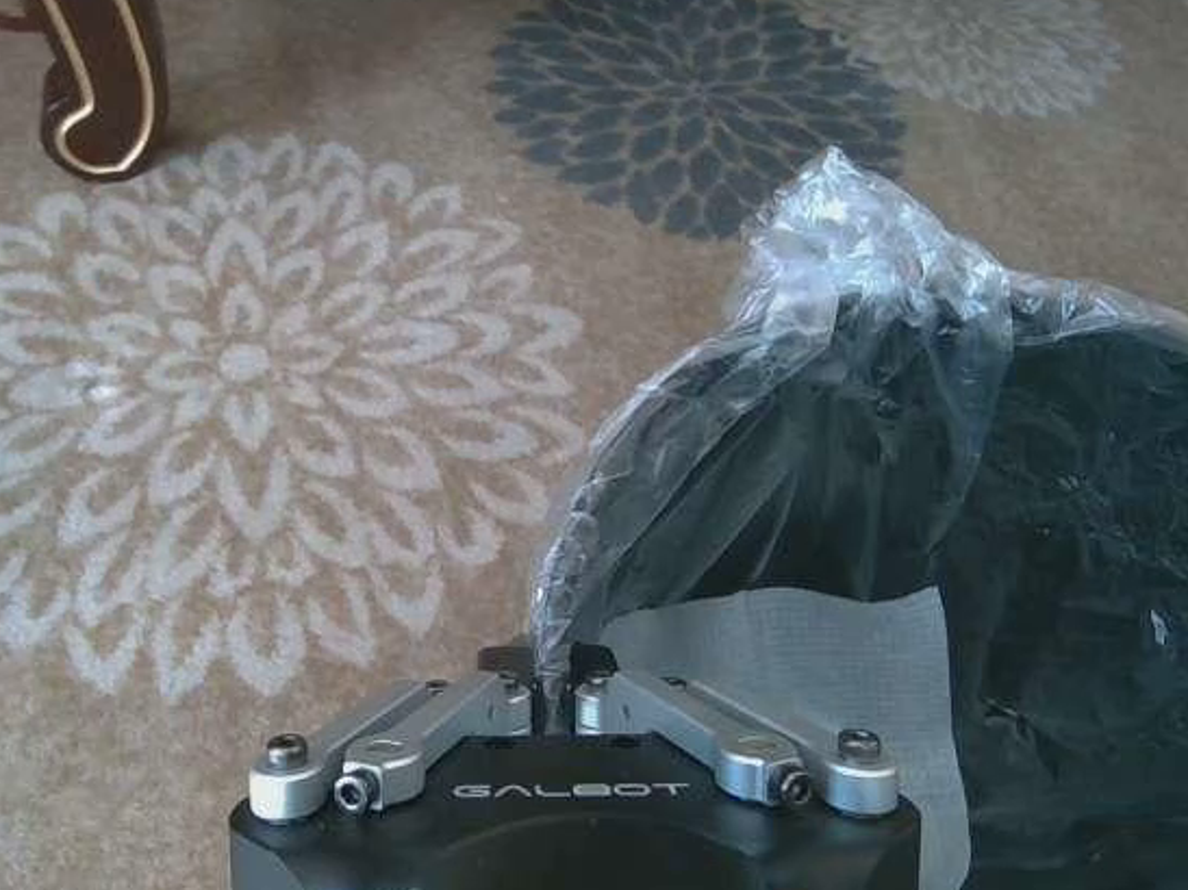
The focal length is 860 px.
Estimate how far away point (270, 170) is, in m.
0.660
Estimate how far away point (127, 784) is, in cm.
42.3
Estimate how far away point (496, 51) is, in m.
0.766
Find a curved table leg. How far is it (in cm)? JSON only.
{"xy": [94, 53], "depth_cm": 55.9}
